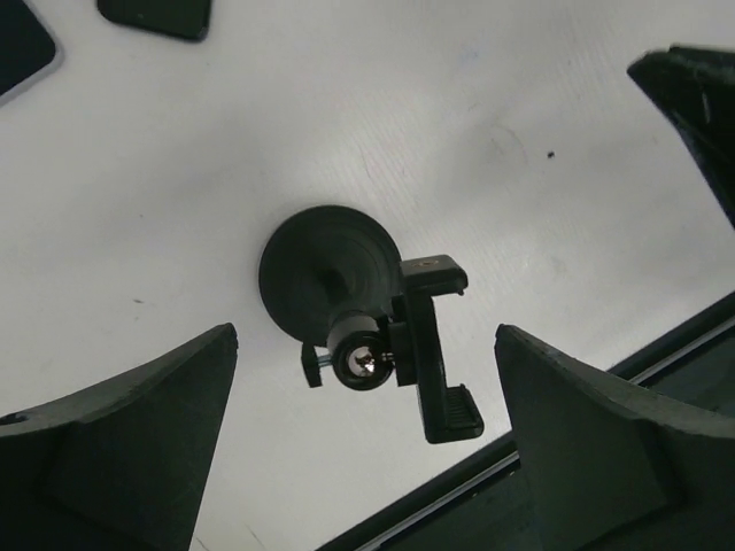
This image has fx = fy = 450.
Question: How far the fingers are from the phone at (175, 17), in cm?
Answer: Around 27.8 centimeters to the phone at (175, 17).

